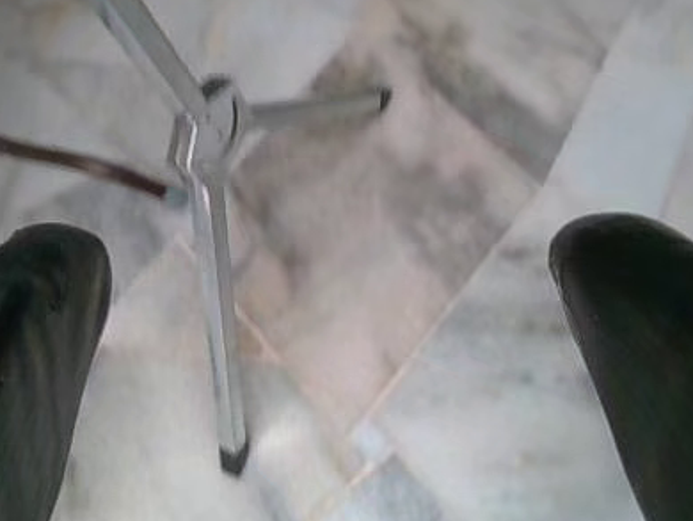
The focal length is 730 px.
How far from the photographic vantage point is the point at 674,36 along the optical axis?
32.20 inches

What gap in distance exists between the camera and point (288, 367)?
0.754 metres

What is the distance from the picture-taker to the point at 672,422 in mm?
82

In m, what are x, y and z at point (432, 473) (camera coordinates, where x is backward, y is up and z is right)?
(-0.694, -0.198, 0.079)

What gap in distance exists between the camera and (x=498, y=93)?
2.707 ft

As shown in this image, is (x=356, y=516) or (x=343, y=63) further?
(x=343, y=63)

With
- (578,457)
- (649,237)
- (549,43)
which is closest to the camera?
(649,237)

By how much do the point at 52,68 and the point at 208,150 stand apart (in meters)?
0.584

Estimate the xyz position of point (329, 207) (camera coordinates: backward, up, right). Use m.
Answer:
(-0.810, 0.061, -0.019)

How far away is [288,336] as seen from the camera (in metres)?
0.765

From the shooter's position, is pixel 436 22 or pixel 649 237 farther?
pixel 436 22

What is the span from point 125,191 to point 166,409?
0.911 ft

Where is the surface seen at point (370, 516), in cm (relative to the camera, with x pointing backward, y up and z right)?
(-69.0, -23.7, 2.1)

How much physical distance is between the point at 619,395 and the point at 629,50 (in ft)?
2.688

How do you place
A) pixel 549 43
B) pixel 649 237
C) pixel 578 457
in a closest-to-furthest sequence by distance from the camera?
pixel 649 237, pixel 578 457, pixel 549 43

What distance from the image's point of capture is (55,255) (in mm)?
85

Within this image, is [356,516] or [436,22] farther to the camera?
[436,22]

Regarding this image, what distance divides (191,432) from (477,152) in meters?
0.430

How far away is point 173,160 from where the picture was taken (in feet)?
1.638

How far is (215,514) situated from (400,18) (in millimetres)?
606

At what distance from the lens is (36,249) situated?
0.273 ft

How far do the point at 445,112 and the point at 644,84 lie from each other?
0.216 meters

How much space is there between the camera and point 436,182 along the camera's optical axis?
798 millimetres
